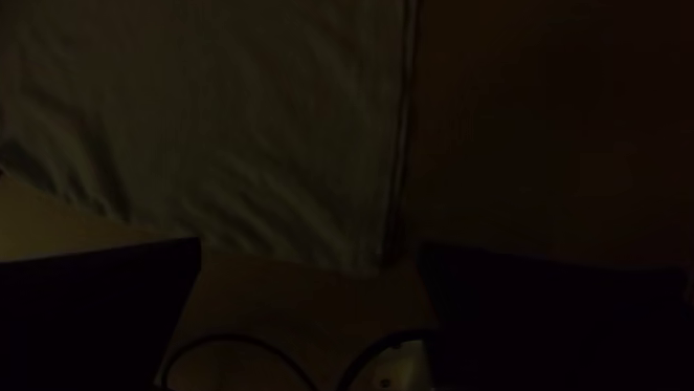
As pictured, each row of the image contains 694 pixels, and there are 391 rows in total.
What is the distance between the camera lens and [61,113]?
215mm

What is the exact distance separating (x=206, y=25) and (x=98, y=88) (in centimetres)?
9.9

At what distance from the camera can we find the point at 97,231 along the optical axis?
0.236 metres

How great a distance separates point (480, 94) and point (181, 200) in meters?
0.203

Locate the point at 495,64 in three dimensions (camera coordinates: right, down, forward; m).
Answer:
(0.091, -0.075, 0.193)

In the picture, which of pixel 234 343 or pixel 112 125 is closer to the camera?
pixel 112 125

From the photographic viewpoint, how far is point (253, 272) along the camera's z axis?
0.233m

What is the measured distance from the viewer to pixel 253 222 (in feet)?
0.735

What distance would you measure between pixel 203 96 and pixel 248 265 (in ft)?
0.375

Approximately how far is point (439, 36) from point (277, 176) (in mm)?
129

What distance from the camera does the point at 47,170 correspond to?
22.5 cm

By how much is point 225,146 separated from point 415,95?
11.9 cm

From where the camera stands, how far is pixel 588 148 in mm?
200

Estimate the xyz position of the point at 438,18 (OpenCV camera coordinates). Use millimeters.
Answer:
(56, -102, 188)

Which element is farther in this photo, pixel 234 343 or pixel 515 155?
pixel 234 343

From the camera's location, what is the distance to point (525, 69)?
0.192 meters

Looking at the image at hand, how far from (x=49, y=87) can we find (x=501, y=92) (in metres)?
0.338

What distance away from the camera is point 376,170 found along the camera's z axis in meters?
0.211

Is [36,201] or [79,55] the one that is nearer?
[79,55]

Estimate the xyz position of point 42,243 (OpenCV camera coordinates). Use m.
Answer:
(-0.282, 0.055, 0.246)

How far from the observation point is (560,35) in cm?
18.4
